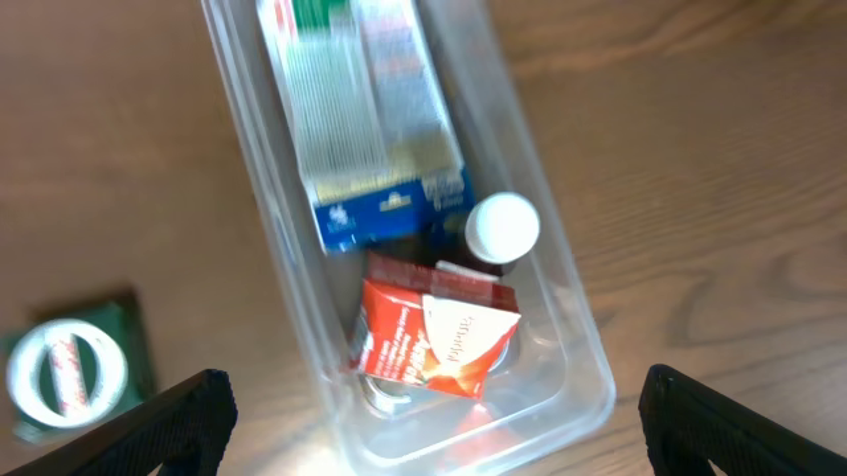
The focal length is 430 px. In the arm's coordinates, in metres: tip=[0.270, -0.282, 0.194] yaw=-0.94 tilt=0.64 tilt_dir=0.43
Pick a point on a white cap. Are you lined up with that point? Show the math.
White cap: at (504, 222)
Spot straight below the gripper: (385, 342)
Gap right in the image ≈ 0.048 m
Gap up in the image ≈ 0.057 m
Image right, in the arm's axes = (cos(yaw), sin(yaw)) = (cos(-0.94), sin(-0.94)) = (0.590, -0.808)
Image up, in the arm's axes = (-sin(yaw), cos(yaw)) = (0.808, 0.590)
Move = gap right × image right + gap up × image up = 0.048 × (0.590, -0.808) + 0.057 × (0.808, 0.590) = (0.074, -0.005) m
Target = tip + move = (0.270, -0.282) + (0.074, -0.005) = (0.344, -0.287) m
Distance to move = √(0.074² + (-0.005)²) = 0.074 m
Lined up (within 0.02 m)? 0.074 ≥ 0.02, so no
